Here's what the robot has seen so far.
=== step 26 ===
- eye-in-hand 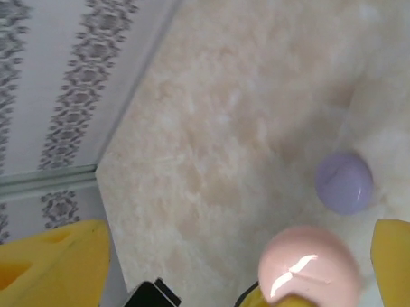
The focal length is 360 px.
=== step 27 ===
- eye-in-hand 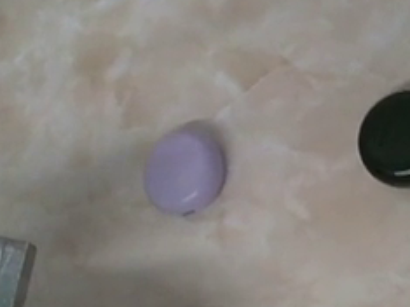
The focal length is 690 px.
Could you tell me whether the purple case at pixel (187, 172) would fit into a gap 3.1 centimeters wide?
No
